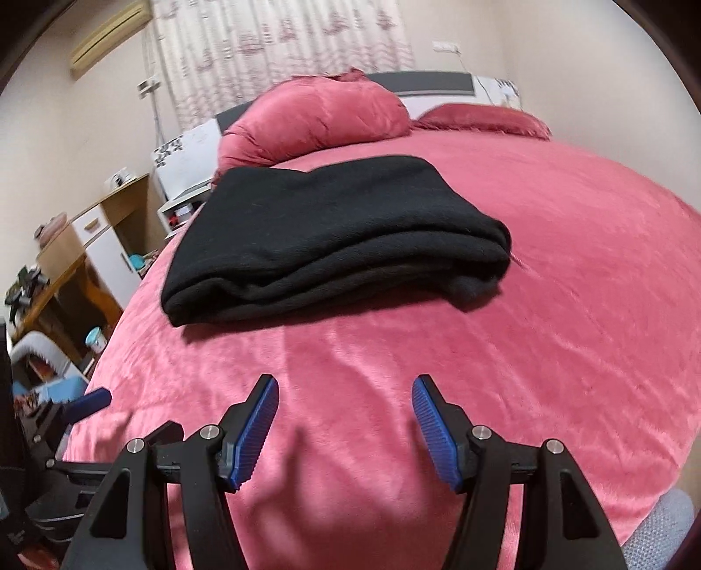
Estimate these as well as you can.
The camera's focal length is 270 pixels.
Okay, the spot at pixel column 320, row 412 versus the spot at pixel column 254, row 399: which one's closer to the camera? The spot at pixel column 254, row 399.
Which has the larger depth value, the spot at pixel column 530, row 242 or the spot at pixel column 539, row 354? The spot at pixel column 530, row 242.
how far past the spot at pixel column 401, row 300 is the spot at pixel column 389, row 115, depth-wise 68.0 centimetres.
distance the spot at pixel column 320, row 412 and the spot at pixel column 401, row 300 12.2 centimetres.
